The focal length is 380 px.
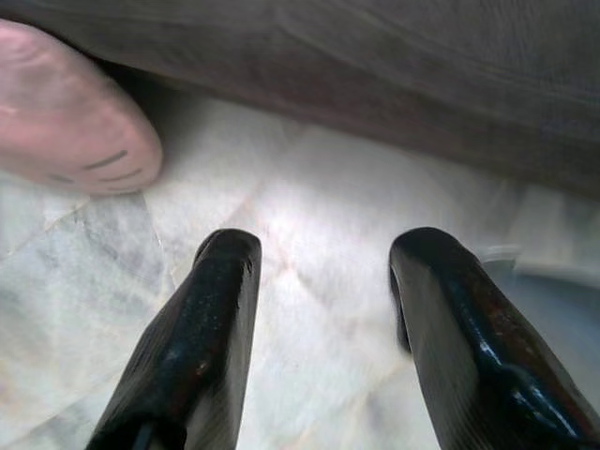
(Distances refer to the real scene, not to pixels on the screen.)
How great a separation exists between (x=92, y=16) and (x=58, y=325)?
0.59 metres

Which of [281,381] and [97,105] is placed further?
[281,381]

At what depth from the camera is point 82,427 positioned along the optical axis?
27.25 inches

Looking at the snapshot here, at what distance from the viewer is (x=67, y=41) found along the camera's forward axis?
41.7 cm

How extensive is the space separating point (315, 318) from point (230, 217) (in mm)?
230

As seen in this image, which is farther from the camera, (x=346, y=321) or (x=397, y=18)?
(x=346, y=321)

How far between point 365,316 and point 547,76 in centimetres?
45.8

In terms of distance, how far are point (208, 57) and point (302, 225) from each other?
35.1 centimetres

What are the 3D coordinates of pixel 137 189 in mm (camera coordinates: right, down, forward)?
(-293, -63, 665)

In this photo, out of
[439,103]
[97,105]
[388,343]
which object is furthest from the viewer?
[388,343]

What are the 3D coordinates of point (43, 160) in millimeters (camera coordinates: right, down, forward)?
(-359, -90, 520)

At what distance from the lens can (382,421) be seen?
61.0cm

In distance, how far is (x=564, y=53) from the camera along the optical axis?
9.27 inches

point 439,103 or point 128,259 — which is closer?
point 439,103

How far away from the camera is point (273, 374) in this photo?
2.101ft

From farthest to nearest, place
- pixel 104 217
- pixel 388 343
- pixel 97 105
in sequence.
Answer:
pixel 104 217, pixel 388 343, pixel 97 105

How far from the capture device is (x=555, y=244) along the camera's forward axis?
0.60 m

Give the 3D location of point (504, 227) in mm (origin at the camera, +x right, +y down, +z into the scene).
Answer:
(324, 2, 615)

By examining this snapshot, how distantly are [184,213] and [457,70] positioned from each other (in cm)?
54.2

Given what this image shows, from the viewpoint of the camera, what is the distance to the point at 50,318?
717mm

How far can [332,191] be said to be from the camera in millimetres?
656

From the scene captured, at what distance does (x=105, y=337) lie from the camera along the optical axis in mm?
696

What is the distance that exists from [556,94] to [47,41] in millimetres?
481
